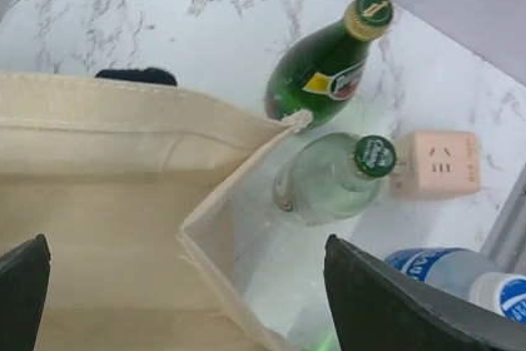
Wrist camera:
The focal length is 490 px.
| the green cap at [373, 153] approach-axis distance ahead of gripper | 13.0 centimeters |
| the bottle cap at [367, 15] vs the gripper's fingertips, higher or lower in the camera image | higher |
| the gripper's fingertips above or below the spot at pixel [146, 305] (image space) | above |
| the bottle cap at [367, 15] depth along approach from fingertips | 19.0 centimeters |
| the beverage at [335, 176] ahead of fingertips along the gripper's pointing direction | 13.9 centimeters |
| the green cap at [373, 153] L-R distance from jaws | 11.6 centimeters right |
